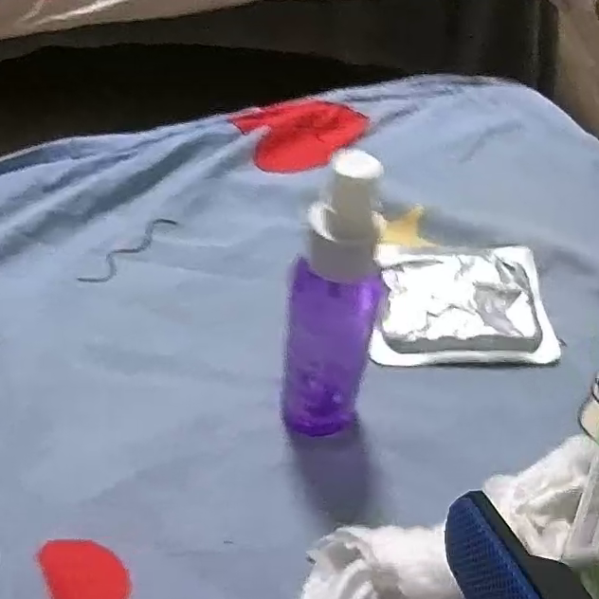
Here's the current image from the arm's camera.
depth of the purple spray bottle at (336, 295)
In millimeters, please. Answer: 179 mm or so.
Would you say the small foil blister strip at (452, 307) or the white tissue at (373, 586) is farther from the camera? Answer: The small foil blister strip lies farther out.
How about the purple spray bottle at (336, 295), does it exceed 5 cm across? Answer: No
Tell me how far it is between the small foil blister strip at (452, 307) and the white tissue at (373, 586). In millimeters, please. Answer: Looks like 144 mm.
